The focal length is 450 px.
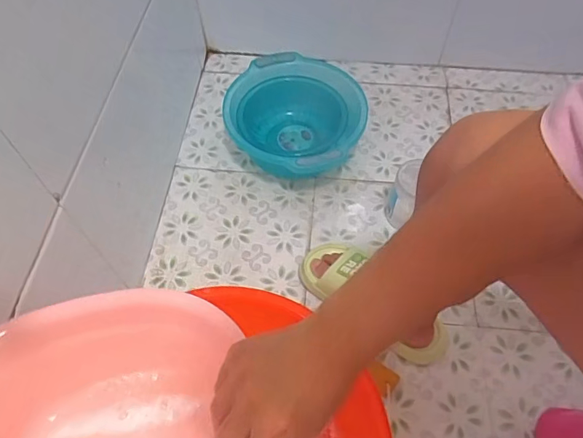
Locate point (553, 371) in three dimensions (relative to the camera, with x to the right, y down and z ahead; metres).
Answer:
(0.437, 0.255, 0.732)

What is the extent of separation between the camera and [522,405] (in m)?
0.69

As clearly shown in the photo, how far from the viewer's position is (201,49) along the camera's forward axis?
115.7 cm

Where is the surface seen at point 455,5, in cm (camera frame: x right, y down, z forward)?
(39.0, -50.7, 106.0)

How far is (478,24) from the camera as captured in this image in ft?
3.70

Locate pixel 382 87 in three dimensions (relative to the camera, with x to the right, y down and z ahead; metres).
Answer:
(0.231, -0.332, 1.124)

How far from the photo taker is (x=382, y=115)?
1.06m

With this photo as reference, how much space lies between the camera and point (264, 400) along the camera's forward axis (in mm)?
267

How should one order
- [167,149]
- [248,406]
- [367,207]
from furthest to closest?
1. [167,149]
2. [367,207]
3. [248,406]

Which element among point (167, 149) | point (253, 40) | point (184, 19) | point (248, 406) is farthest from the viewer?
point (253, 40)

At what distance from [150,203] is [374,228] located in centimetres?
47.6

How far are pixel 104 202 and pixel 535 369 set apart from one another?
2.813ft

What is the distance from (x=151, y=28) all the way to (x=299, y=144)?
46.9 centimetres

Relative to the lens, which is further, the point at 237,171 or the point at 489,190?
the point at 237,171

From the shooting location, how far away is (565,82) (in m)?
1.12

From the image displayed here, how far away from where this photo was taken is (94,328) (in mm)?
355

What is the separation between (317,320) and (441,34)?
1.08 m

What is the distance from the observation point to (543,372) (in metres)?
0.73

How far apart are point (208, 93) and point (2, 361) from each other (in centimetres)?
90.6

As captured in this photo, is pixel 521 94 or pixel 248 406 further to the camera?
pixel 521 94

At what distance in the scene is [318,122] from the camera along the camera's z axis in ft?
3.39

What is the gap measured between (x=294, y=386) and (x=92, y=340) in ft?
0.61

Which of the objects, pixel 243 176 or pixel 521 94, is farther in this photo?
pixel 521 94
